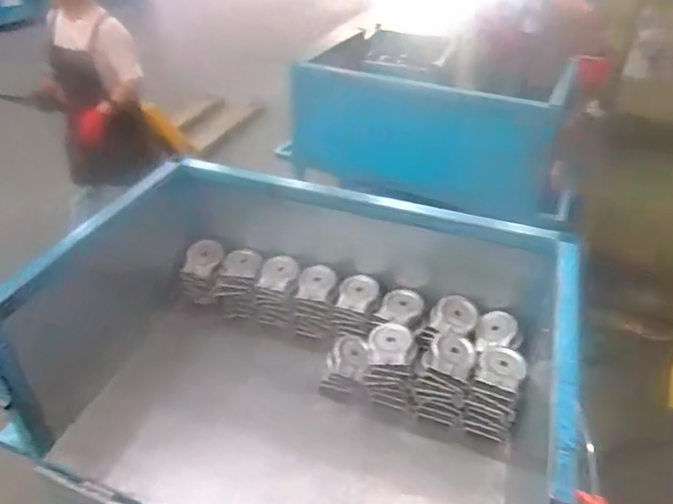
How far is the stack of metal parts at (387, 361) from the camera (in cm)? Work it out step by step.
Endpoints: (396, 323), (381, 405)
Real span ~ 19.0 cm
Apparent span = sqrt((396 - 381)**2 + (405 - 323)**2) = 83 px
Focal length ~ 540 px
Depth = focal length * real span / apparent span = 540 * 19.0 / 83 = 123.6 cm
